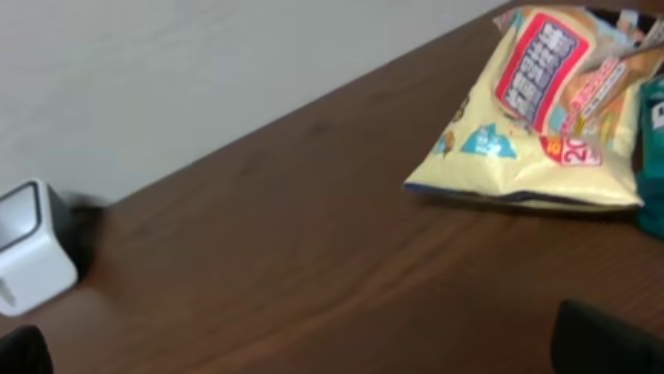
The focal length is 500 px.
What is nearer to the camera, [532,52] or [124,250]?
[532,52]

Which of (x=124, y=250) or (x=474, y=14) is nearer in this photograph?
(x=124, y=250)

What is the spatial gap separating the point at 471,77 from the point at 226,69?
27.1cm

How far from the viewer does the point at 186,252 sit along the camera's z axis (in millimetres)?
457

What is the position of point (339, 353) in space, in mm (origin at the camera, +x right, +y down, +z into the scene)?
(4, 101, 305)

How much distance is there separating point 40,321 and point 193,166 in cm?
24.2

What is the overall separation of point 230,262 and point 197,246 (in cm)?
5.7

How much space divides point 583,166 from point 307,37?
37.1 centimetres

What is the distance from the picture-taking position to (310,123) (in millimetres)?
573

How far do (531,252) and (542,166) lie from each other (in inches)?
2.08

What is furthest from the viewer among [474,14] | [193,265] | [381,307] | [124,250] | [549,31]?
[474,14]

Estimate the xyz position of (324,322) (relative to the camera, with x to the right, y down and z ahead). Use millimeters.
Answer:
(-6, 89, 329)

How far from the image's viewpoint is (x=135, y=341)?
38.1 centimetres

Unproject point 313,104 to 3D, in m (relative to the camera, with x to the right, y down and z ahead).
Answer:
(-0.024, -0.101, 0.611)

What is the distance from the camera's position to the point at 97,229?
1.854 ft

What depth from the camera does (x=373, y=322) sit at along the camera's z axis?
31.4cm

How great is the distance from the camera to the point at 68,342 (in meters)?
0.41

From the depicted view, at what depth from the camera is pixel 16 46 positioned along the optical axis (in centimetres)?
49.5

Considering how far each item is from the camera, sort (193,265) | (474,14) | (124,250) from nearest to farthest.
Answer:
1. (193,265)
2. (124,250)
3. (474,14)

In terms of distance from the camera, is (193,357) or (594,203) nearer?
(594,203)

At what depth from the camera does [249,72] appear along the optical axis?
1.903ft

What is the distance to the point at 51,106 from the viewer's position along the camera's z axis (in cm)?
53.3

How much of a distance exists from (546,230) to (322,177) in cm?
20.9
